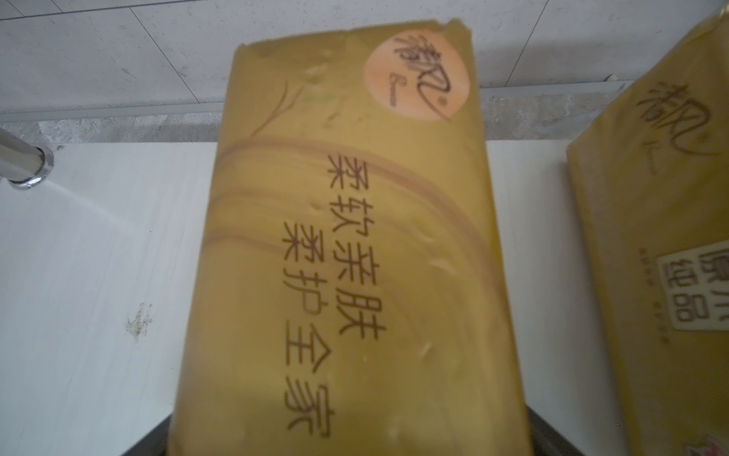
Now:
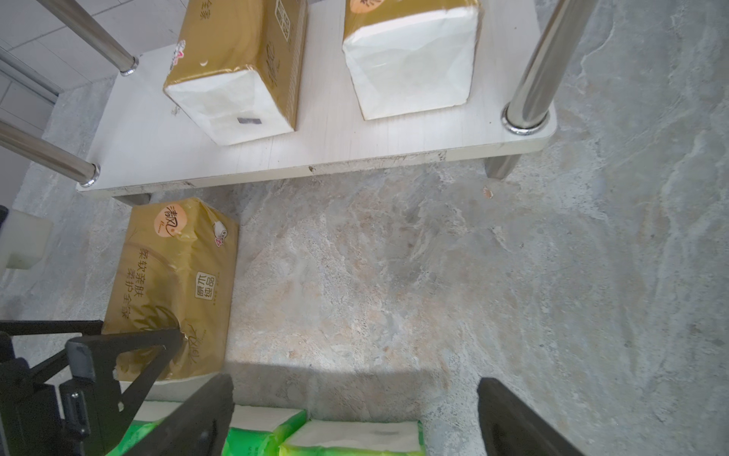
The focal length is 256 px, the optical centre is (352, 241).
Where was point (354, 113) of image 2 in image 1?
out of view
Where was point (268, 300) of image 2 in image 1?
out of view
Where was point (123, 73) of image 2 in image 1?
[8, 184]
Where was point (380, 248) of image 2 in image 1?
out of view
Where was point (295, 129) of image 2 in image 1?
out of view
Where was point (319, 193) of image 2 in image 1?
out of view
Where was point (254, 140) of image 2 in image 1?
out of view
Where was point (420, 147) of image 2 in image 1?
out of view
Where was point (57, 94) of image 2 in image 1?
out of view
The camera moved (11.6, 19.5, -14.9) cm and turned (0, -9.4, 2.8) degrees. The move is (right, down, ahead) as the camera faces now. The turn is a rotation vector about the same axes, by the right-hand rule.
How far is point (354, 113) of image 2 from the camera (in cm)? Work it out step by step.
Match in image 1: out of view, so can't triangulate
Depth by eye ≈ 23.2 cm
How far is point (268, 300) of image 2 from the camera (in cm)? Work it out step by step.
Match in image 1: out of view, so can't triangulate
Depth by eye ≈ 28.0 cm
